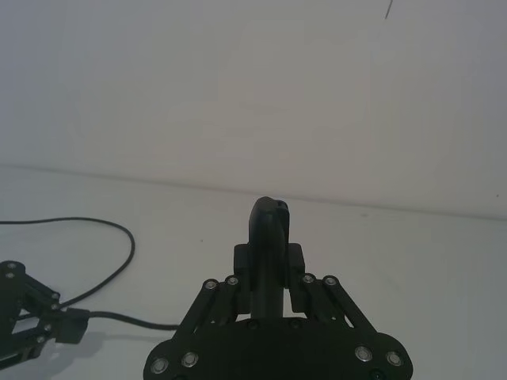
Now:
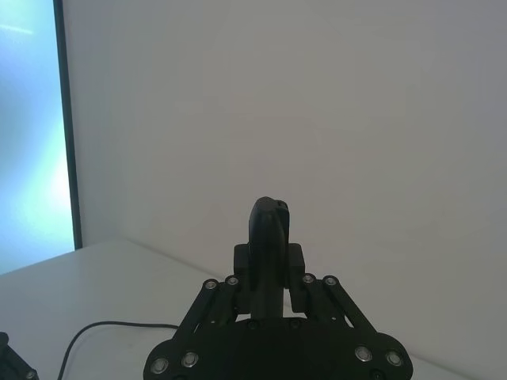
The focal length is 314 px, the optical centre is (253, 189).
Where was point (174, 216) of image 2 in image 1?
[50, 125]
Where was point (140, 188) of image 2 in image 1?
out of view
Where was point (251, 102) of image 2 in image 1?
out of view
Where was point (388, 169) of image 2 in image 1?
[249, 39]
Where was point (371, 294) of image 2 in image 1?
[249, 156]
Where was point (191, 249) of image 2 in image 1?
[77, 157]
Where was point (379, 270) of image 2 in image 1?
[253, 134]
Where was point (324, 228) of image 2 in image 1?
[203, 105]
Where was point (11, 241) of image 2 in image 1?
out of view
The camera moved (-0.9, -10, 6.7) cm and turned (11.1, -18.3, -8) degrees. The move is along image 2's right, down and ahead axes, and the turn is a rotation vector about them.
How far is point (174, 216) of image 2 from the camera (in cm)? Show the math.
Same point in image 1: (50, 125)
Lens distortion: small
Without the rotation = (50, 125) rotated by (-11.1, 18.3, 8) degrees = (179, 174)
Shift in y = 174 − 216 = -42 px
Pixels from centre = 174 − 189 = -15 px
Depth = (focal length × move down − pixels from centre × move ahead) ÷ shift = (314 × (-10) − (-15) × 6.7) ÷ (-42) = (-3140 − (-100.5)) ÷ (-42) = -3039.5 ÷ (-42) = 72.4 cm
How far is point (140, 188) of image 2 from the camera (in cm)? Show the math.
Same point in image 1: out of view, so can't triangulate
Depth by eye ≈ 76.6 cm
